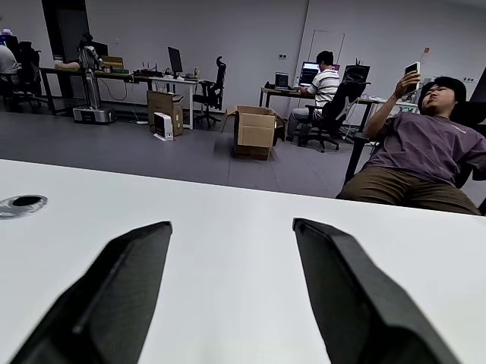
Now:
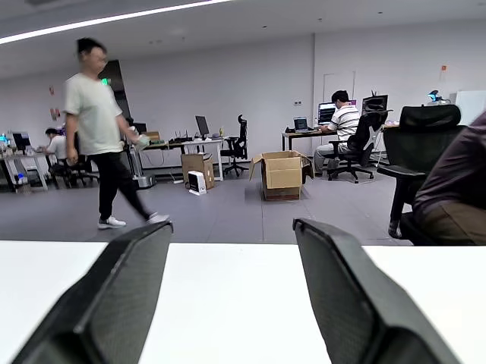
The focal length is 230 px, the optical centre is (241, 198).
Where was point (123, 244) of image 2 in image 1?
on the gripper
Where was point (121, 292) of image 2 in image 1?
on the gripper
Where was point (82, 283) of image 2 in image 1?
on the gripper
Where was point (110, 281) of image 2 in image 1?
on the gripper
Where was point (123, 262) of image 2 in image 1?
on the gripper
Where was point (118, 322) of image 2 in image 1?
on the gripper
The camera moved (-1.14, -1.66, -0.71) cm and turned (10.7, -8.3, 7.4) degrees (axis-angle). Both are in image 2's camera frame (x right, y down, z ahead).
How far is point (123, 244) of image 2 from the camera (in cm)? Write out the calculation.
Match in image 1: it moves with the camera, so can't triangulate
Depth ≈ 7.0 cm
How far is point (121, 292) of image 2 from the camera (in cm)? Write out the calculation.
Match in image 1: it moves with the camera, so can't triangulate
Depth ≈ 6.2 cm
